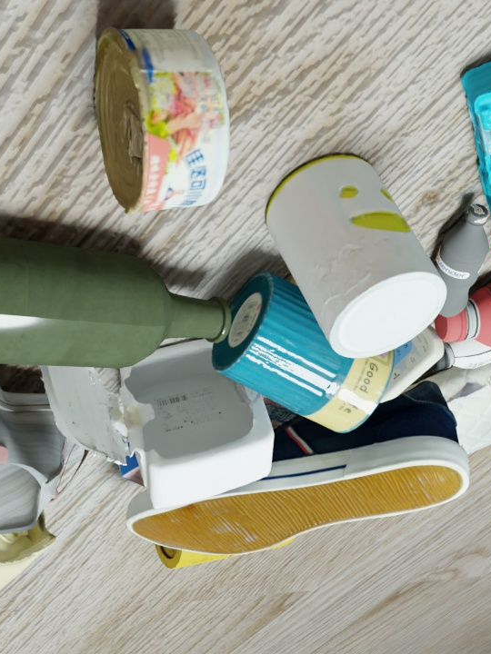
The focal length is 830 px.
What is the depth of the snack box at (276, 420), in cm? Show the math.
Endpoints: (121, 476), (284, 408)
Real size ≈ 15.3 cm
Apparent size = √((284 - 121)² + (476 - 408)²) = 177 px
Depth = focal length × real size / apparent size = 830 × 15.3 / 177 = 71.7 cm
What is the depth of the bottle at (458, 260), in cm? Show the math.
Endpoints: (485, 205), (440, 314)
Real size ≈ 9.3 cm
Apparent size = √((485 - 440)² + (314 - 205)²) = 118 px
Depth = focal length × real size / apparent size = 830 × 9.3 / 118 = 65.4 cm
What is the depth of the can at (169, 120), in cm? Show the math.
Endpoints: (161, 29), (161, 210)
Real size ≈ 8.8 cm
Apparent size = 210 - 29 = 181 px
Depth = focal length × real size / apparent size = 830 × 8.8 / 181 = 40.4 cm
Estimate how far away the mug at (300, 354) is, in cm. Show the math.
Endpoints: (230, 306), (386, 390)
Real size ≈ 12.7 cm
Apparent size = √((386 - 230)² + (390 - 306)²) = 177 px
Depth = focal length × real size / apparent size = 830 × 12.7 / 177 = 59.6 cm
